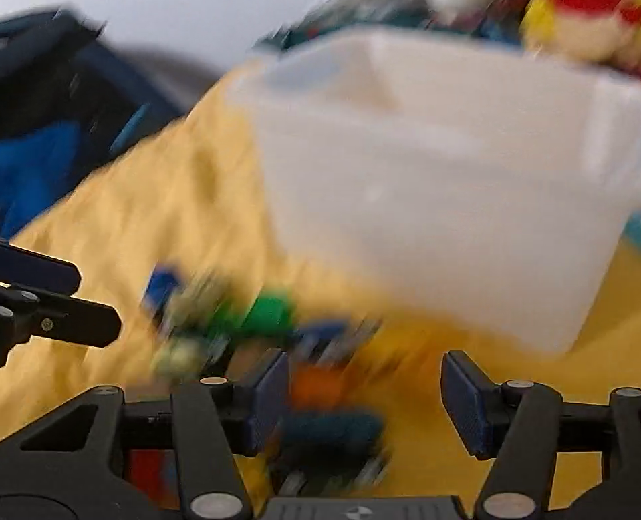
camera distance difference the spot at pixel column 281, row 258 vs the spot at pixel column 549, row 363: 10.6 centimetres
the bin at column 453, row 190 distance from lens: 25.7 centimetres
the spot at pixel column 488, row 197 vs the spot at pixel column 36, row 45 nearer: The spot at pixel column 488, row 197
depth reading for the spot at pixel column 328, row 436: 24.9 centimetres
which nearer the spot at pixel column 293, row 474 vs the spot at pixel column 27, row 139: The spot at pixel column 293, row 474
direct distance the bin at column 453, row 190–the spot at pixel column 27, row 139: 67.4 centimetres
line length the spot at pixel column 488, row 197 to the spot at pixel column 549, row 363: 11.9 centimetres
